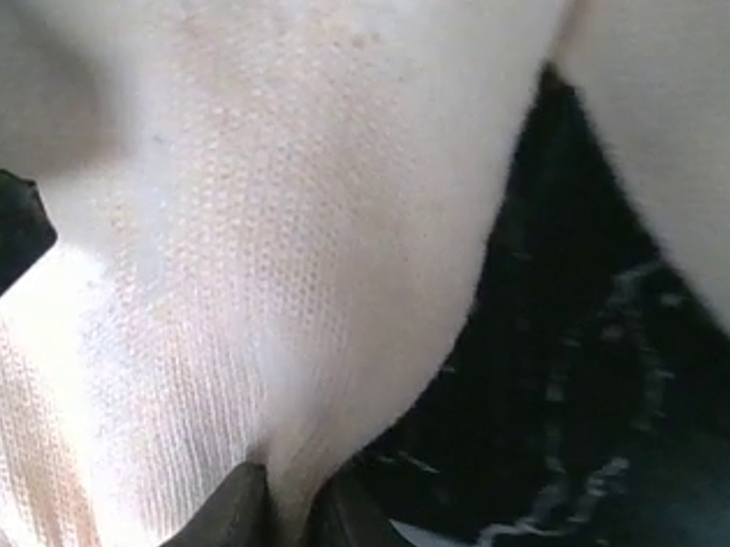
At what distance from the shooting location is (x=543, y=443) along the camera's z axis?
0.438 feet

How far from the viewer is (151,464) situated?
145 millimetres

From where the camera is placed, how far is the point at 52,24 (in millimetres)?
123

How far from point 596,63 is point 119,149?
63mm

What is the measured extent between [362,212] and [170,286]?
0.031 m

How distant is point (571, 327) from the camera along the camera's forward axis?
0.413ft

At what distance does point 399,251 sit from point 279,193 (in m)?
0.017

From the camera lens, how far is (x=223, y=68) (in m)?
0.116

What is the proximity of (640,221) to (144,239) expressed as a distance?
0.067 meters

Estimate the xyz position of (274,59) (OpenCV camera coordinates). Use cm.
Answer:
(-1.1, -2.6, 11.3)

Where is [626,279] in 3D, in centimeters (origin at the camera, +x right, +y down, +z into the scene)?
(3.4, 0.1, 12.1)

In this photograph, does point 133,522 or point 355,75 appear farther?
point 133,522

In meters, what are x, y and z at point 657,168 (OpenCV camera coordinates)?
(0.033, -0.012, 0.108)

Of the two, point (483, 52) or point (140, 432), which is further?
point (140, 432)

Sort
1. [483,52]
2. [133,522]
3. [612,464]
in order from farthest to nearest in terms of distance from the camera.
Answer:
[133,522] → [612,464] → [483,52]

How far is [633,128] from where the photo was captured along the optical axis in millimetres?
107

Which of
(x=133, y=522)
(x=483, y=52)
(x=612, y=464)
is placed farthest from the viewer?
(x=133, y=522)

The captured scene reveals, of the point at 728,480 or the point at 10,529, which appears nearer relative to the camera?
the point at 728,480

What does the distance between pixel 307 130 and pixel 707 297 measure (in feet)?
0.173

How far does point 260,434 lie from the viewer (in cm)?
13.4

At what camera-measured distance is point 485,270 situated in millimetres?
127

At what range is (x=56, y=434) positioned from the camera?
5.98 inches
